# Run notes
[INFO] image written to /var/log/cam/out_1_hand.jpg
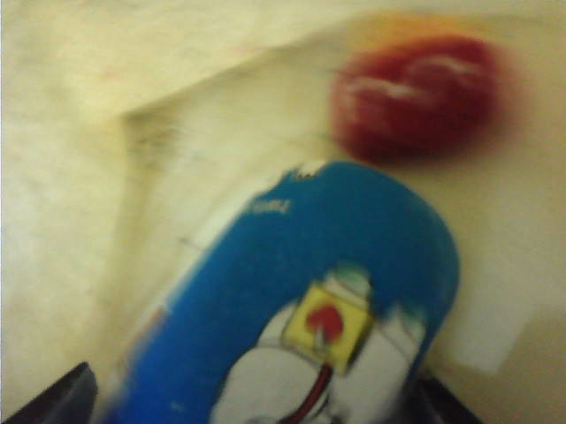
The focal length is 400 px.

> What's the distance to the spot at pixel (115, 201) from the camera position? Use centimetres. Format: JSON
{"result_cm": 16.6}
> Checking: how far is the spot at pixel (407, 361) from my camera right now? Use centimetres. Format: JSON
{"result_cm": 8.1}
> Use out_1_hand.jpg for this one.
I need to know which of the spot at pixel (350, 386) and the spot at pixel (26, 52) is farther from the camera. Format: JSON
{"result": "spot at pixel (26, 52)"}
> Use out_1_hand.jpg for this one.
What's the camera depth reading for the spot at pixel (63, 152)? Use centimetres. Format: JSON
{"result_cm": 18.7}
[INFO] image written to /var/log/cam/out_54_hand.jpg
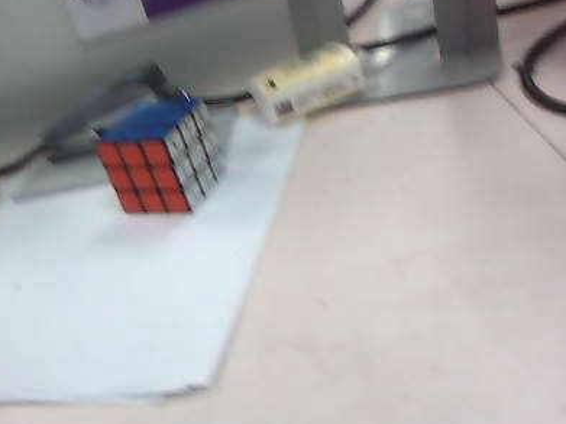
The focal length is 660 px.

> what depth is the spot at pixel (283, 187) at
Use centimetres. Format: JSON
{"result_cm": 44.2}
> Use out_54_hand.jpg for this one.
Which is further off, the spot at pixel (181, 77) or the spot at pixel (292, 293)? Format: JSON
{"result": "spot at pixel (181, 77)"}
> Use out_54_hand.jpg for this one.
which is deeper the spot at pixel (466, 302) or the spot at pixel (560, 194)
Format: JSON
{"result": "spot at pixel (560, 194)"}
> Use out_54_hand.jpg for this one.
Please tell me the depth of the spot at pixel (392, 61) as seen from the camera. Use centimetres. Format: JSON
{"result_cm": 56.7}
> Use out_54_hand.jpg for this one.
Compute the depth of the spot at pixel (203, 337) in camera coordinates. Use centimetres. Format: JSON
{"result_cm": 32.9}
